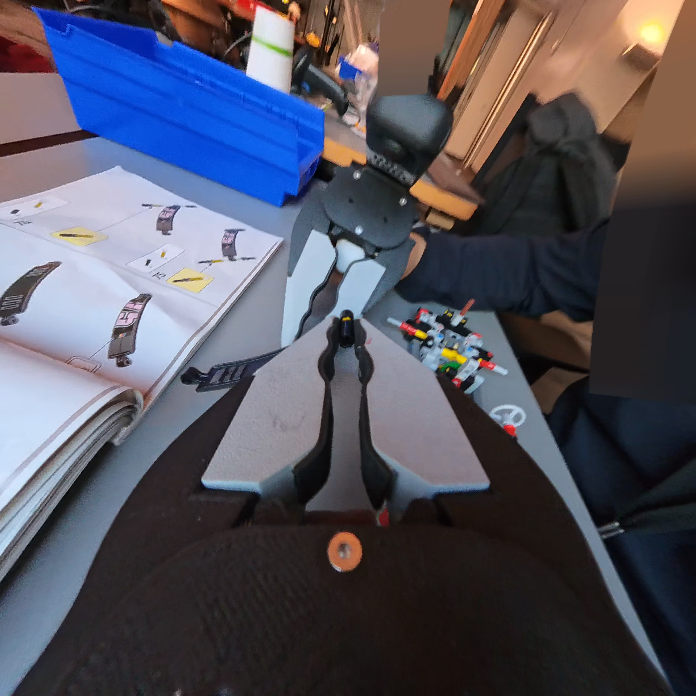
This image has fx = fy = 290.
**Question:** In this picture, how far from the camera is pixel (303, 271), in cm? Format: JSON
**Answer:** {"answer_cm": 22.0}

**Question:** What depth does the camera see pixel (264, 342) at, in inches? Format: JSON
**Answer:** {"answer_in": 9.3}

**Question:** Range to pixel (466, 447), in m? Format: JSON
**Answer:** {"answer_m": 0.072}

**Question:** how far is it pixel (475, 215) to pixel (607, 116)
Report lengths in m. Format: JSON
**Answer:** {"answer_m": 5.374}

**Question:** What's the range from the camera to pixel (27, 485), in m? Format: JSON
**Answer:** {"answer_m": 0.109}

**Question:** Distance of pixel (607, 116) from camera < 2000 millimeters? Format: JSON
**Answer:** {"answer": false}

